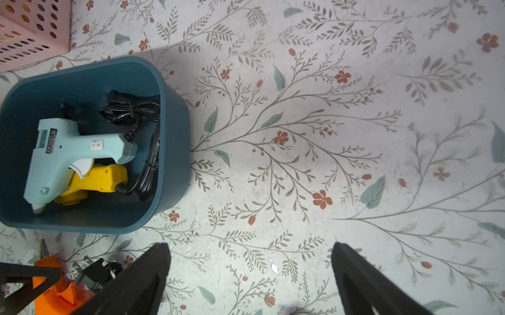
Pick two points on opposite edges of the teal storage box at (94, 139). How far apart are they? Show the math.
Actual size: about 16.7 cm
Opposite edges: (94, 63), (94, 232)
Apparent size = 232 - 63 = 169 px
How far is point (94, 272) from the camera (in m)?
0.212
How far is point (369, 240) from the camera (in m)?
0.176
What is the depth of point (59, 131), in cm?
21.1
